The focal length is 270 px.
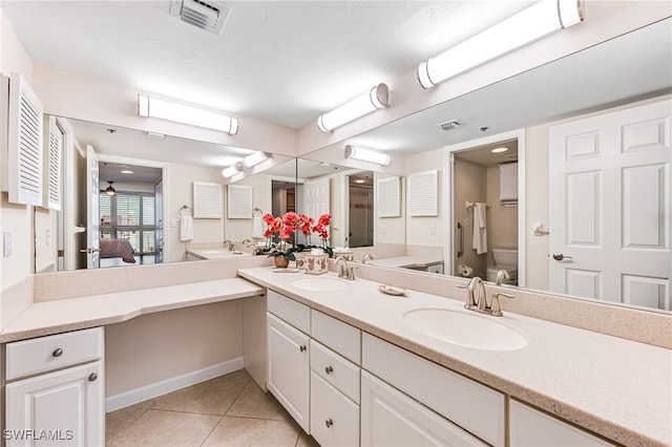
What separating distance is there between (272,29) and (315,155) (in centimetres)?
118

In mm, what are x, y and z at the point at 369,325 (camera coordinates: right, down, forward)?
(129, 399, 1061)

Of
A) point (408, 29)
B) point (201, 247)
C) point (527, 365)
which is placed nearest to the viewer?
point (527, 365)

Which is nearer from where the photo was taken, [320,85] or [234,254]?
[320,85]

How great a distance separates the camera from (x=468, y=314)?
1194mm

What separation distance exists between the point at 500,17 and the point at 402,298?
4.60ft

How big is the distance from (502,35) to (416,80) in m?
0.51

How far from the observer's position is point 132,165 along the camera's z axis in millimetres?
1880

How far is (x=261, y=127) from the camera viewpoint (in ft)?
8.00

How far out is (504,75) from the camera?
1269 millimetres

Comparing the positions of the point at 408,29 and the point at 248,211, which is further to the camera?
the point at 248,211

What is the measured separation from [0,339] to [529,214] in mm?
2251

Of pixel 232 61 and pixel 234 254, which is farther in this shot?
pixel 234 254

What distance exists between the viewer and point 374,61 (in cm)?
158

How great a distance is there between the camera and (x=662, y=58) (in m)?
0.92

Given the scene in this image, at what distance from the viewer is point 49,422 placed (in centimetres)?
115

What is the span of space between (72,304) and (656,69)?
9.13ft

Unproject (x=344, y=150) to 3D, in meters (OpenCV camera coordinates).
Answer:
(0.07, -0.59, 2.19)

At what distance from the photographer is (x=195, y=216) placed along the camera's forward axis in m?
2.13

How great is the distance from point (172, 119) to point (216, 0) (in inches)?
40.3

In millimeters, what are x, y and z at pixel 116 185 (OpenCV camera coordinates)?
(-1466, -255, 1813)

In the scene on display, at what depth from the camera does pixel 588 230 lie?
1068 mm

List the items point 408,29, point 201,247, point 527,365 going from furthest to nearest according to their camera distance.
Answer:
point 201,247
point 408,29
point 527,365
